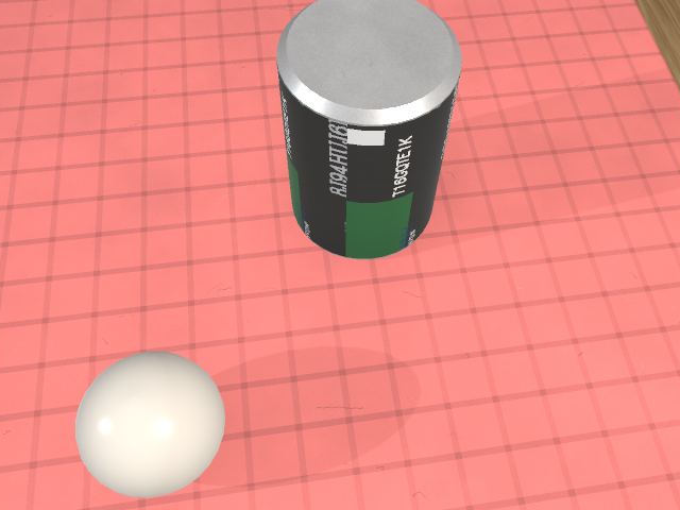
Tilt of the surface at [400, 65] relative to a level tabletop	0 degrees
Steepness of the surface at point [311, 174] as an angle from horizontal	90 degrees
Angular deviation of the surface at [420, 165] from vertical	0 degrees
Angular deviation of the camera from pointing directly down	30 degrees
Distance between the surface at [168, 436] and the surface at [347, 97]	141 mm
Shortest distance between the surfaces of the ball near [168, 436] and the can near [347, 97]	87 mm
